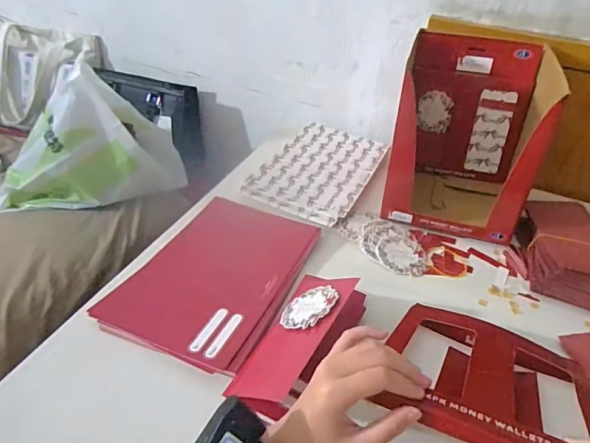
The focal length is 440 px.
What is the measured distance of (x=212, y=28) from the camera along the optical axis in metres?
0.952

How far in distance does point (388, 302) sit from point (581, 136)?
495mm

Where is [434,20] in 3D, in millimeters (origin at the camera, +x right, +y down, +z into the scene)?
(238, -343, 732)

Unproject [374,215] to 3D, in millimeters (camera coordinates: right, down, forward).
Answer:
(128, -10, 698)

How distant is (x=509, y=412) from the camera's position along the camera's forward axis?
0.336 m

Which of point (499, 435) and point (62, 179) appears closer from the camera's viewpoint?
point (499, 435)

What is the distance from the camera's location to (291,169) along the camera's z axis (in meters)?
0.775

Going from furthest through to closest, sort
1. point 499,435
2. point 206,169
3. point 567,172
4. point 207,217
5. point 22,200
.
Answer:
1. point 206,169
2. point 22,200
3. point 567,172
4. point 207,217
5. point 499,435

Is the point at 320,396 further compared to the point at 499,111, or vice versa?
the point at 499,111

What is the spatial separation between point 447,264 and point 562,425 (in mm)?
294

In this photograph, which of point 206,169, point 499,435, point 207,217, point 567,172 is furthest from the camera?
point 206,169

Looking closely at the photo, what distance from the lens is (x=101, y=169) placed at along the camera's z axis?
2.753 feet

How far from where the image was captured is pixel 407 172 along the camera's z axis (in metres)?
0.636

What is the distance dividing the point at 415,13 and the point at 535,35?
0.662ft

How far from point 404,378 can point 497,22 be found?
641 mm

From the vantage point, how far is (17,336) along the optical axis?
2.224 feet

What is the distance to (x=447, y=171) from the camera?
81.9 cm

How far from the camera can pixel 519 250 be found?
65.1 cm

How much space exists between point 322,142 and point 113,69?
56.0 cm

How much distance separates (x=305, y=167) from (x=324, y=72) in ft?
0.778

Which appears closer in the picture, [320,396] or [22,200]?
[320,396]

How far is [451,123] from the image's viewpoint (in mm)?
783

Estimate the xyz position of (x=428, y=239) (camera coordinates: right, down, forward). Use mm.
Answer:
(208, 28, 669)
